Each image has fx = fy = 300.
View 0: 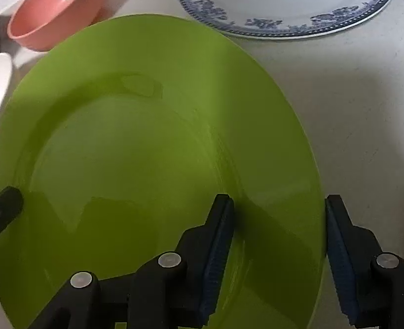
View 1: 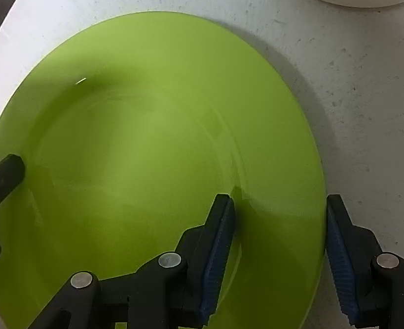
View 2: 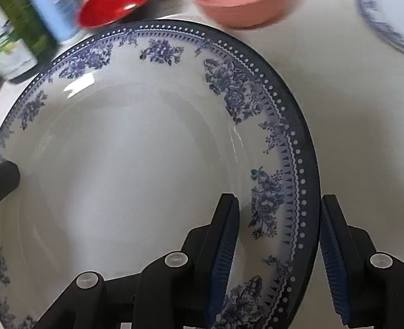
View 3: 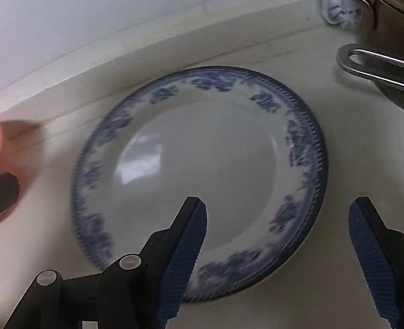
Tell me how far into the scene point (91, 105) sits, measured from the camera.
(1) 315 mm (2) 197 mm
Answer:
1
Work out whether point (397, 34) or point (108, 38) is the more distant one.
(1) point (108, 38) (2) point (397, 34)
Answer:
1
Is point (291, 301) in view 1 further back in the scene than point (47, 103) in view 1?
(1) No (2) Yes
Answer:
1
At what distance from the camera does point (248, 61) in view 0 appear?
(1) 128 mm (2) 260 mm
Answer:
1
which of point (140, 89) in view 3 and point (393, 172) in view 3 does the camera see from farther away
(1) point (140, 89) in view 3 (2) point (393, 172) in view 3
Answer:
1
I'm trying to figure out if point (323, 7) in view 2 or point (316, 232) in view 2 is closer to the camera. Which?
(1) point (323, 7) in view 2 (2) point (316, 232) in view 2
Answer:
2
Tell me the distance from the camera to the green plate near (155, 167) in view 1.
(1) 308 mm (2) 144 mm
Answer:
2
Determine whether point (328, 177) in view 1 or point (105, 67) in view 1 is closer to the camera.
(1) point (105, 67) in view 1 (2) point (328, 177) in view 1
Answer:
2
